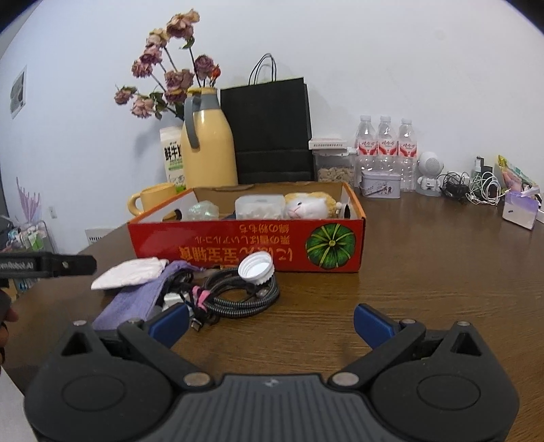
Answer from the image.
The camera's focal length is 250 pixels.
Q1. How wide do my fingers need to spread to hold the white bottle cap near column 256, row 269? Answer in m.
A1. 0.041 m

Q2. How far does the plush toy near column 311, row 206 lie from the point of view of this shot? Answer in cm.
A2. 37.2 cm

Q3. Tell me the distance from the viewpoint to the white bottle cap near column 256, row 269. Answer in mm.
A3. 285 mm

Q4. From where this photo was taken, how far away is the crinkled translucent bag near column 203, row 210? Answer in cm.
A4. 42.9 cm

